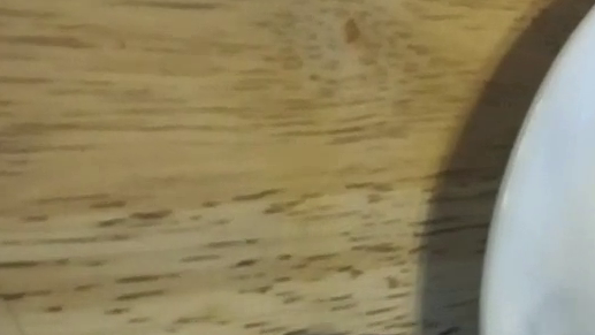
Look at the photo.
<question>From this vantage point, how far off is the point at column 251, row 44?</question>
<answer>6.0 in</answer>
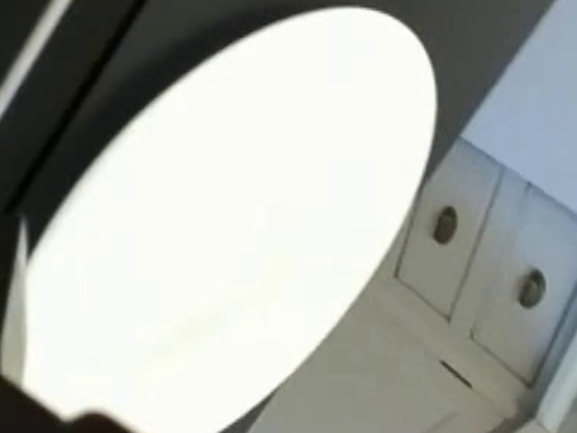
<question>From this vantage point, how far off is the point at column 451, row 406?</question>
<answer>73.3 in</answer>
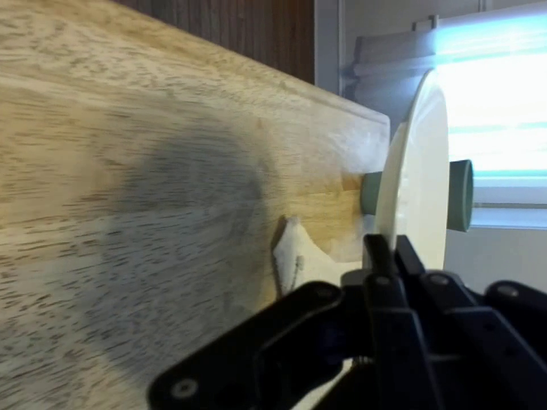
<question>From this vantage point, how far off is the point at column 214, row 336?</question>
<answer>11.3 in</answer>
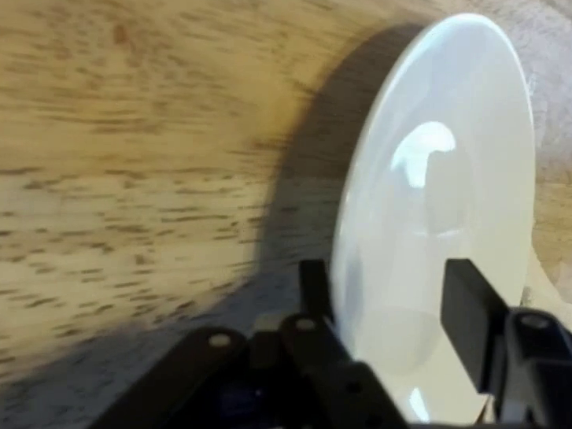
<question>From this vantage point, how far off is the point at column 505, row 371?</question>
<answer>5.0 in</answer>
